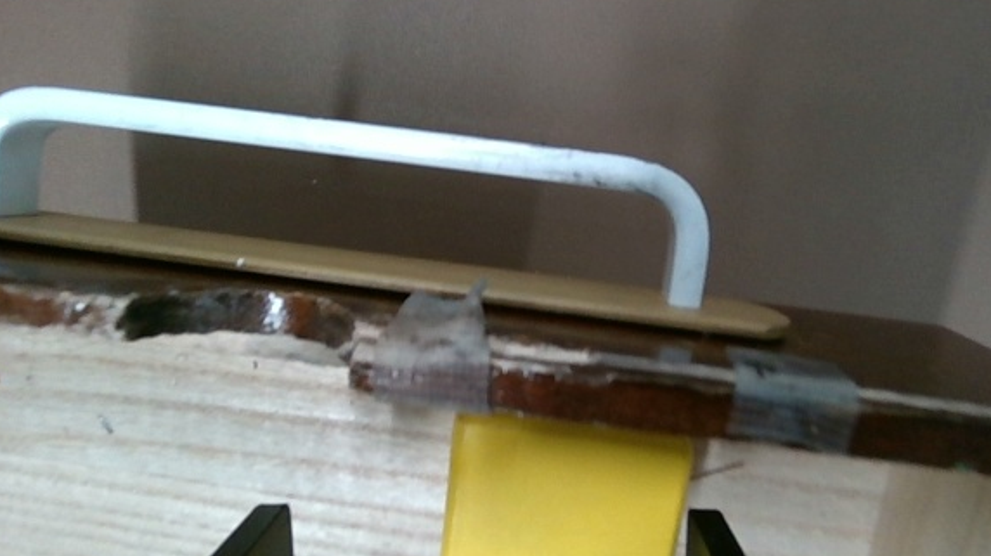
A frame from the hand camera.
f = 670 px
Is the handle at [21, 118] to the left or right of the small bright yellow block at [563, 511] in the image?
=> left
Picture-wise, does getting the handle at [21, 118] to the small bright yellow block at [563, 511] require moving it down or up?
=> down
